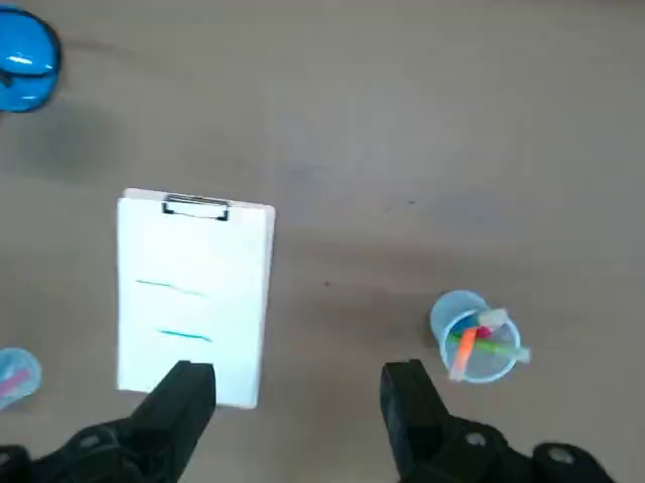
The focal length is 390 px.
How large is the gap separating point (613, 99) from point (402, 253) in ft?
1.057

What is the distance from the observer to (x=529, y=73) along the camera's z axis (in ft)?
1.590

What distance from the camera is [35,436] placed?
0.633m

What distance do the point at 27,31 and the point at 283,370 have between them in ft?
1.913

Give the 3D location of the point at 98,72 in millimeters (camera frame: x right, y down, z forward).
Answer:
(-315, -240, 535)

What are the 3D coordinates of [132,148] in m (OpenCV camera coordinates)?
(-0.272, -0.137, 0.545)

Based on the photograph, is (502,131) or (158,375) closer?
(502,131)

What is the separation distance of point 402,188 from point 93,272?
468mm

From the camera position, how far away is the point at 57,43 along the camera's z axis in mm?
533

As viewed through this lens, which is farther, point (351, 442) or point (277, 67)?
point (351, 442)

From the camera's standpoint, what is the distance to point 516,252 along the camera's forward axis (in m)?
0.519

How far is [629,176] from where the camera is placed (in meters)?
0.492

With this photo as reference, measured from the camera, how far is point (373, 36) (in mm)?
495

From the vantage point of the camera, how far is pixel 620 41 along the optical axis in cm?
47.0

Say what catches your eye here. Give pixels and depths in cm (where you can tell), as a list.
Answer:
- white paper (191, 247): 55.5 cm
- blue pen (465, 324): 47.6 cm
- outer cup (439, 328)
- tabletop (323, 230): 53.8 cm

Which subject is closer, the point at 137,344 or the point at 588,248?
the point at 588,248

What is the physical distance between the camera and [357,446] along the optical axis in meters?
0.584

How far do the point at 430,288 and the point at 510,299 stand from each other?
0.356 feet
